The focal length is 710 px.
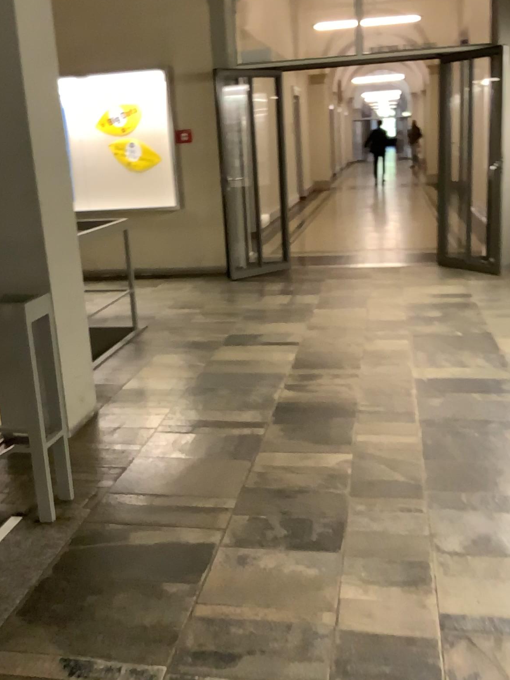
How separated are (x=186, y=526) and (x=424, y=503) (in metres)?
0.93

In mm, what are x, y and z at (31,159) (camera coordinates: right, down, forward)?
(-1052, -848, 3324)

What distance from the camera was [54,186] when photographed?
11.8 ft

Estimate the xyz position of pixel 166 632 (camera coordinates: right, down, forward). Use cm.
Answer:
(-27, 88, 220)

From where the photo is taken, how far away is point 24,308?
2.72 m

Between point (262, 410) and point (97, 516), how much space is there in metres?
1.24

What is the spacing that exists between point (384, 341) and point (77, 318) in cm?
217

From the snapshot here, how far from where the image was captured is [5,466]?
3.29m

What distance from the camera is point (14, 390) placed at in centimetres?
278

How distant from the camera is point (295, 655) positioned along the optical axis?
207cm

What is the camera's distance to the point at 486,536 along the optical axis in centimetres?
260

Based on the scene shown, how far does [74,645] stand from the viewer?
2.16 m

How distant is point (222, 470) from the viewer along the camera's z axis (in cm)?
323

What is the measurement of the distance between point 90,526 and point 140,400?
55.6 inches

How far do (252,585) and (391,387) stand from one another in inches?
77.2

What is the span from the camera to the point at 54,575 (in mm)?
2516

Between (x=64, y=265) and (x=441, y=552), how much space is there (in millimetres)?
2334

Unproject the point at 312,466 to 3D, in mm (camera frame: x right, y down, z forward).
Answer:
(254, 563, 3208)
